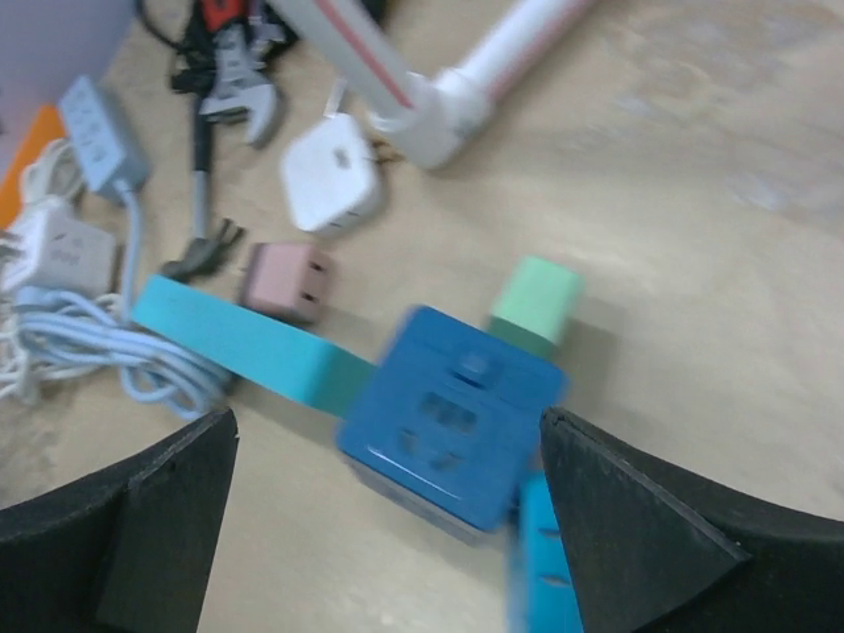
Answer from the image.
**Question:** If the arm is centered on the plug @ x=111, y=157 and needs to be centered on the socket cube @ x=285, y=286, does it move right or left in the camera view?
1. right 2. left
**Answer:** 1

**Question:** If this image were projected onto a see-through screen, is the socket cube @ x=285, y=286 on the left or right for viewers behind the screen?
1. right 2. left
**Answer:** 1

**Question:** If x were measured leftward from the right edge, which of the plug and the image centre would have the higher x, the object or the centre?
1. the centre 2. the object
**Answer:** 2

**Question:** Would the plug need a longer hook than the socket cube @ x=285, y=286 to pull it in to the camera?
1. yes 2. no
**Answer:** 1

